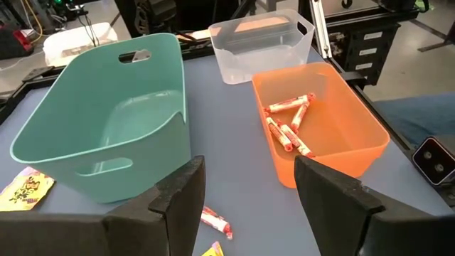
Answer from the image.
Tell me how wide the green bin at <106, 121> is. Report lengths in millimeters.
257 millimeters wide.
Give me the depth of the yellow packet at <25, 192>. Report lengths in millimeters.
Estimated at 341 millimeters.
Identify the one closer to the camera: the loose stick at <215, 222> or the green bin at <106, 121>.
I'd say the loose stick.
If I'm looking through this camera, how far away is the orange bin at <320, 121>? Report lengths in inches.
14.3 inches from the camera.
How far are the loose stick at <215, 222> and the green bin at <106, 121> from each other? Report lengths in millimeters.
Roughly 301 millimeters in a straight line.
